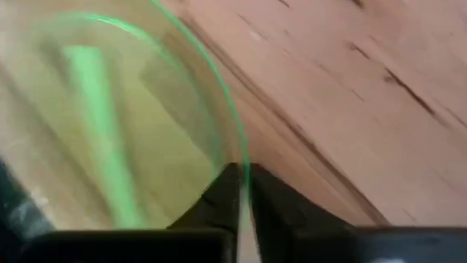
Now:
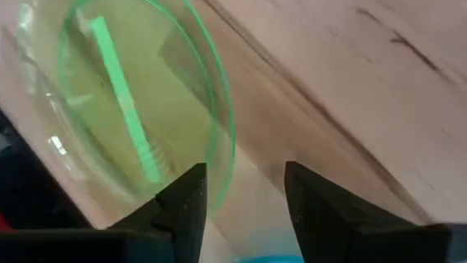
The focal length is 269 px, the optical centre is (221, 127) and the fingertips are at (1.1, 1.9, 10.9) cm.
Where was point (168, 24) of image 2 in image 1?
[148, 49]
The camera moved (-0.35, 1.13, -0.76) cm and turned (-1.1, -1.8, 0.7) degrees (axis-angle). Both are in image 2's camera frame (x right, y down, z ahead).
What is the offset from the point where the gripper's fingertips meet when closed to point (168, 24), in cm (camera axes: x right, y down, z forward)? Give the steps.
In image 1: (148, 49)
Lens distortion: small
Corrected for the turn = (148, 49) rotated by (1.1, 1.8, -0.7) degrees = (156, 45)
Shift in y = 45 - 24 = 21 px
Pixels from centre = 45 - 127 = -82 px
Depth = (focal length × move down - pixels from centre × move ahead) / shift = (269 × 1.13 - (-82) × (-0.76)) / 21 = (303.97 - 62.32) / 21 = 241.65 / 21 = 11.5 cm
Right of the camera = (x - centre x) × depth / focal length = (168 - 221) × 11.5 / 269 = -2.3 cm
Down from the camera = (y - centre y) × depth / focal length = (24 - 127) × 11.5 / 269 = -4.4 cm
From the fingertips = (right, down, depth) - fingertips = (-2.3, -4.4, 11.5) - (1.1, 1.9, 10.9) = (-3.4, -6.3, 0.6) cm
Would the fingertips close on that exact spot? no
